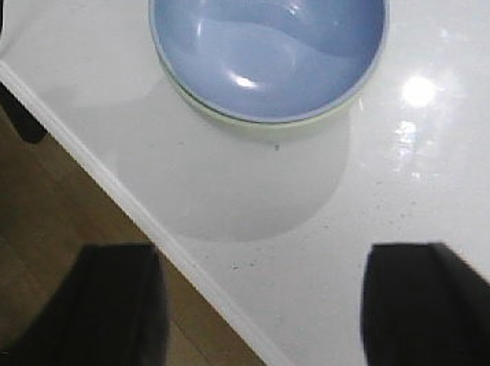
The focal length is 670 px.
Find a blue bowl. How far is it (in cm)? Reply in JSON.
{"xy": [269, 2], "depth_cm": 44.2}
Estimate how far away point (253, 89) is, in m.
0.44
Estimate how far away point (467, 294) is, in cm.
9.0
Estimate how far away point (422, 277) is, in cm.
9.7
